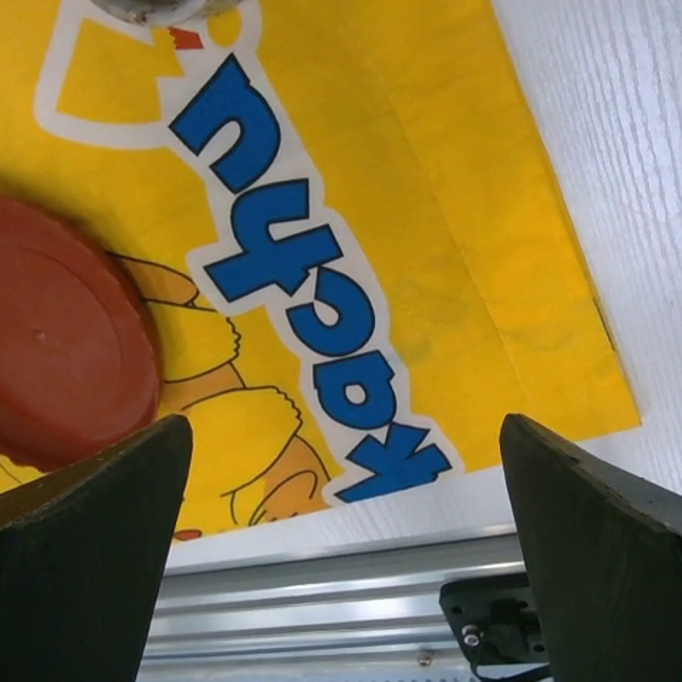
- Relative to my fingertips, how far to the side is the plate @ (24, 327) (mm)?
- 186 millimeters to the left.
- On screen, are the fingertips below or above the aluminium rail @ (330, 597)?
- Above.
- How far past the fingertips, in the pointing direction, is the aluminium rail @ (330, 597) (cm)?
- 3.1 centimeters.
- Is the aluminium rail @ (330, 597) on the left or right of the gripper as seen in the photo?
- Left.
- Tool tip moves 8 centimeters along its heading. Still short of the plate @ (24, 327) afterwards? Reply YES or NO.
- YES.
